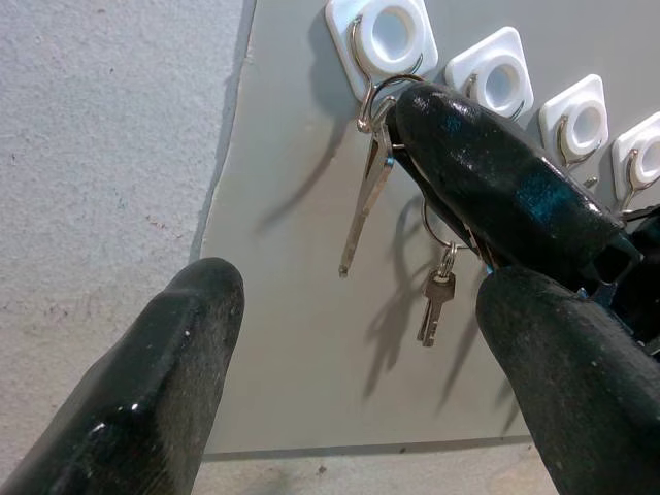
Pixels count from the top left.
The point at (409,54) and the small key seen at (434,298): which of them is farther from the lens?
The small key seen at (434,298)
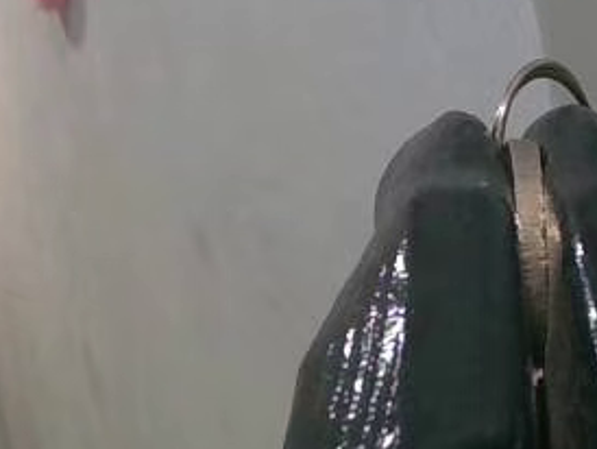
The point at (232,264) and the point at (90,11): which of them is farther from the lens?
The point at (90,11)
